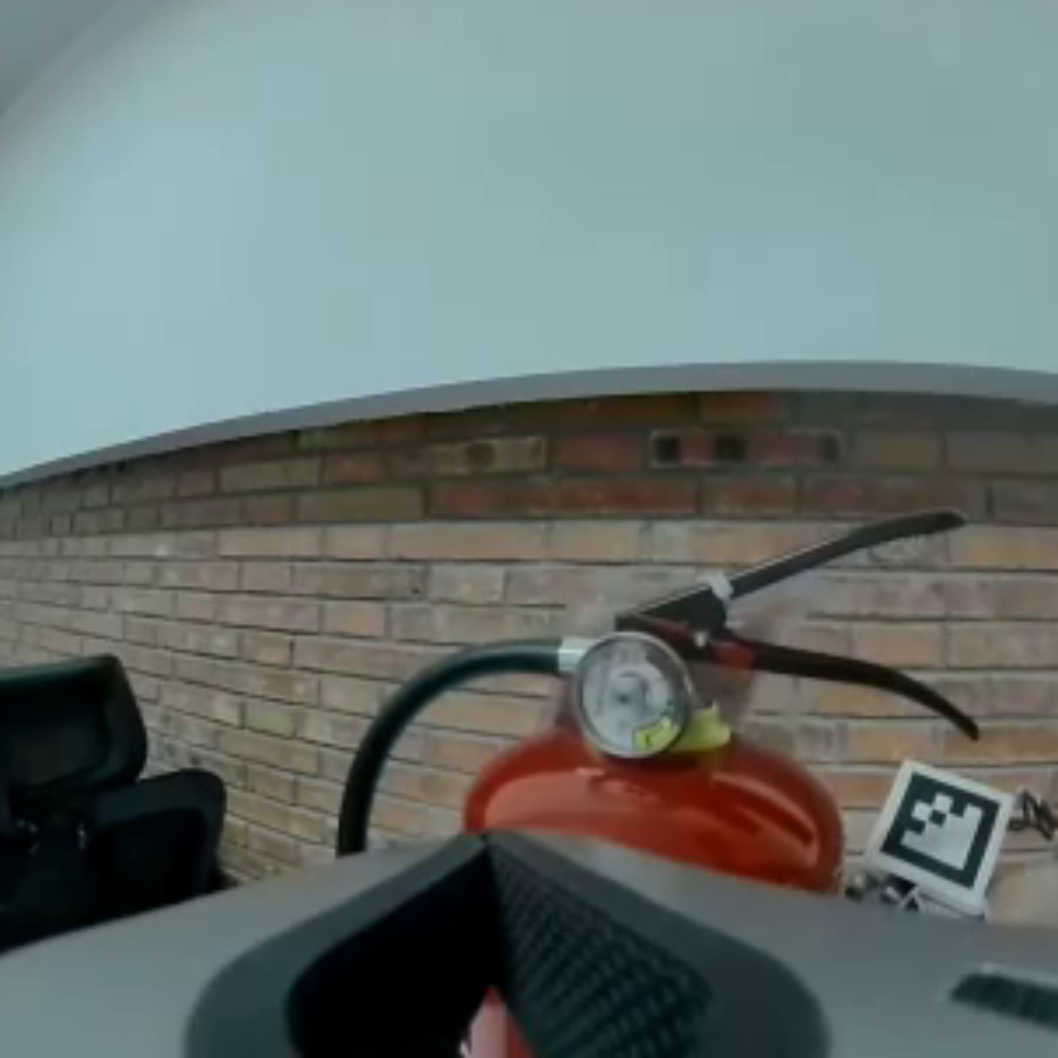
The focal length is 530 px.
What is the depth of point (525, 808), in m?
0.155
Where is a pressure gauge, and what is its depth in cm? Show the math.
Location: (630, 682)
Edge pixels: (632, 633), (632, 759)
Apparent size = 759 − 633 = 126 px
Physical size ≈ 3.7 cm
Depth = focal length × physical size / apparent size = 530 × 3.7 / 126 = 15.6 cm
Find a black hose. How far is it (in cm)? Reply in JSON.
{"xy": [490, 658], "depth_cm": 19.9}
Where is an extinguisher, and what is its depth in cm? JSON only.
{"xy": [644, 766], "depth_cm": 14.8}
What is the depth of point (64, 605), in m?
1.101
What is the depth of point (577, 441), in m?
0.663
